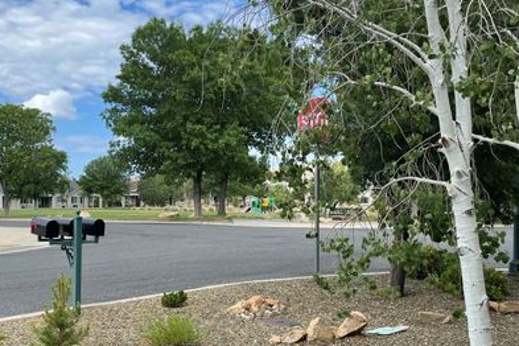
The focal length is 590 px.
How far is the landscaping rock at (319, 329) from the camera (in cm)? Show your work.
Edge pixels: (306, 329), (335, 329)
Actual size ≈ 31.6 cm
Size in pixels = 335 − 306 = 29 px
Distance = focal length × actual size / size in pixels = 590 × 31.6 / 29 = 642.9 cm
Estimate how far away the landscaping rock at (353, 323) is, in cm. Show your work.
Edge pixels: (337, 339), (363, 314)
Actual size ≈ 39.9 cm
Size in pixels = √((363 − 337)² + (339 − 314)²) = 36 px
Distance = focal length × actual size / size in pixels = 590 × 39.9 / 36 = 653.9 cm
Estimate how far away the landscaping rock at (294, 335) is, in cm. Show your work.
Edge pixels: (281, 338), (306, 333)
Actual size ≈ 27.5 cm
Size in pixels = √((306 − 281)² + (338 − 333)²) = 25 px
Distance = focal length × actual size / size in pixels = 590 × 27.5 / 25 = 649.0 cm
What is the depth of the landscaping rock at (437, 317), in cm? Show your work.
Edge pixels: (418, 316), (452, 318)
Actual size ≈ 41.4 cm
Size in pixels = √((452 − 418)² + (318 − 316)²) = 34 px
Distance = focal length × actual size / size in pixels = 590 × 41.4 / 34 = 718.4 cm
